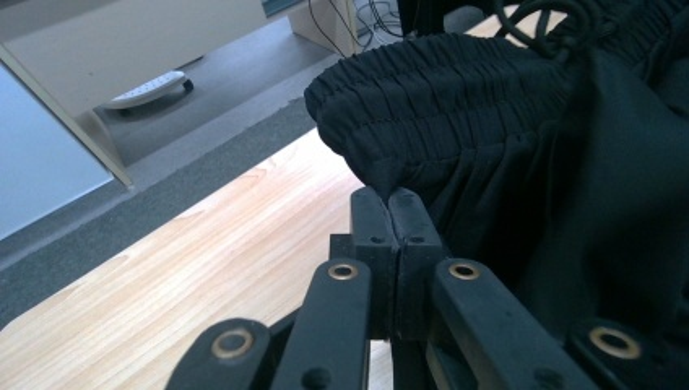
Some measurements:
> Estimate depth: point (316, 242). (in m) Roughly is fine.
approx. 0.33 m
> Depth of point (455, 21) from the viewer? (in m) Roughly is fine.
approx. 1.56 m
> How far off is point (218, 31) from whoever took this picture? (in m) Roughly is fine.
approx. 1.27 m
